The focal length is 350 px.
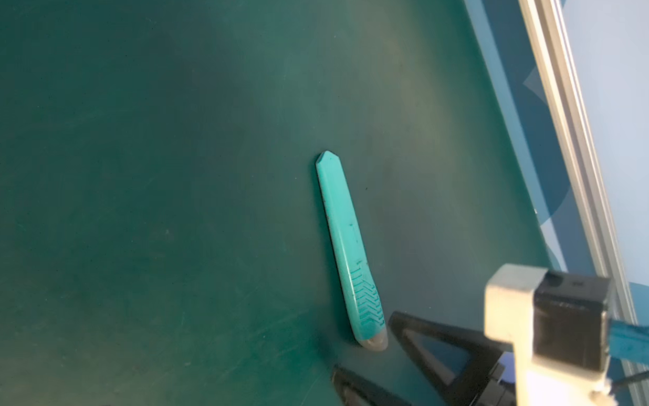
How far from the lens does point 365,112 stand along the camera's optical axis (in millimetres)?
316

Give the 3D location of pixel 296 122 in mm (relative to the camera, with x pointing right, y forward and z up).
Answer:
(-22, 261, 54)

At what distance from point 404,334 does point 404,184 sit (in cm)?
13.9

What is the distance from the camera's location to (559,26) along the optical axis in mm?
421

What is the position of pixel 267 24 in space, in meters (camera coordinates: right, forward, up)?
(-0.042, 0.249, 0.117)

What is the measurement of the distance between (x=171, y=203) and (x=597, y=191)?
1.766ft

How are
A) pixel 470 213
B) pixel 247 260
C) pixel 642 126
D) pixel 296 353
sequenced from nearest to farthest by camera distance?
pixel 247 260 → pixel 296 353 → pixel 470 213 → pixel 642 126

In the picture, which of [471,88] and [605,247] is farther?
[605,247]

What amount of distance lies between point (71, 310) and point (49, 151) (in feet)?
0.232

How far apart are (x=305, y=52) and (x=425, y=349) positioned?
0.731ft

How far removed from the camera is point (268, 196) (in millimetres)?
239

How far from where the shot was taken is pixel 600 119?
493mm

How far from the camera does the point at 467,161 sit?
0.444m

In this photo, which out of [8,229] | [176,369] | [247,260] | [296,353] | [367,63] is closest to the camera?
[8,229]

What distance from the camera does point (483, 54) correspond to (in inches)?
19.47

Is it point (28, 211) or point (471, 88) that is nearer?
point (28, 211)

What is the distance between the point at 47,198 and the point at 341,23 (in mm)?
248

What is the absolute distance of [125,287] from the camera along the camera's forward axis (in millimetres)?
172

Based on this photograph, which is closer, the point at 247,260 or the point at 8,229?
the point at 8,229

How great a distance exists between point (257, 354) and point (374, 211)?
0.151 metres

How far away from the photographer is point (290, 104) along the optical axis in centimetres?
25.8

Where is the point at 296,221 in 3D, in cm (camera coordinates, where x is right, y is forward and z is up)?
(-2.2, 25.3, -1.3)

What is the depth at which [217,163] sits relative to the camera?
0.214 meters
